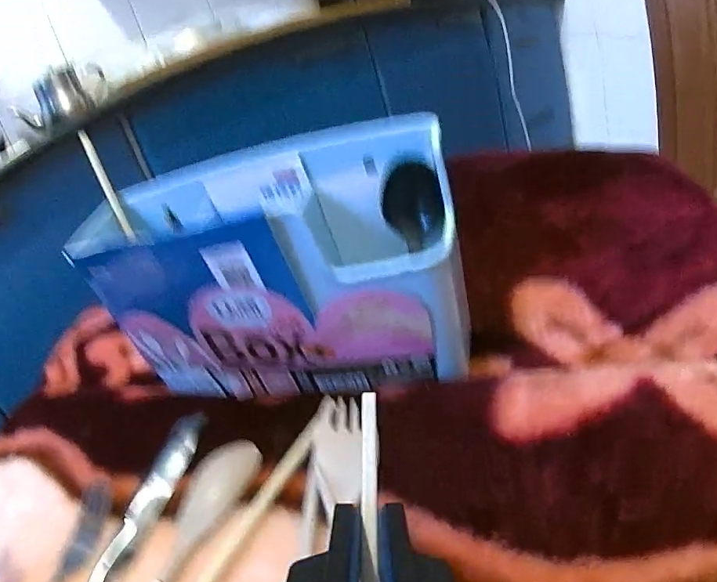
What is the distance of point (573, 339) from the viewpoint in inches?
9.62

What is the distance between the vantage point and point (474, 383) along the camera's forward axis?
21.5 centimetres

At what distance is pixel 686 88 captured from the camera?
1.010m

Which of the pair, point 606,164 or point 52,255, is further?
point 52,255

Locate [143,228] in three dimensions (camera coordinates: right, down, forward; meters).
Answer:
(-0.129, -0.043, 0.273)

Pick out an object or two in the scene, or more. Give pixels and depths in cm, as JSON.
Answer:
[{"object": "beige plastic fork", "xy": [336, 432], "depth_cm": 19.6}, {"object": "metal knife", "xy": [144, 511], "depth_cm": 19.6}, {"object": "box", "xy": [285, 276], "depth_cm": 19.4}, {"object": "wooden chopstick", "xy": [262, 503], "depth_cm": 18.0}, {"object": "beige spoon", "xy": [215, 487], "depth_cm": 19.4}, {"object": "dark spoon", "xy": [414, 205], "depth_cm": 21.7}]

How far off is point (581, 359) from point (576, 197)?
6.67 inches

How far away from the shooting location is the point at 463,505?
161 mm

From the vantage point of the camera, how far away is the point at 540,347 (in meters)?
0.247

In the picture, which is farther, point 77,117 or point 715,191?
point 715,191

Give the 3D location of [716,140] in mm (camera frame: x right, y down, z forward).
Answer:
(965, -482, 1016)

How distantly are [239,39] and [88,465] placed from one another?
2.163 feet

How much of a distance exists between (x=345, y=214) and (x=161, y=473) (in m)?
0.161

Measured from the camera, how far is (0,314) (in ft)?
1.768

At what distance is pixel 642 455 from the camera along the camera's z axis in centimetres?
15.4

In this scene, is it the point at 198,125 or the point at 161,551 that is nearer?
the point at 161,551

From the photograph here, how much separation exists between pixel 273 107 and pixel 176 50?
36.9cm

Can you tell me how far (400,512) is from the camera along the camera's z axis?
0.107 meters
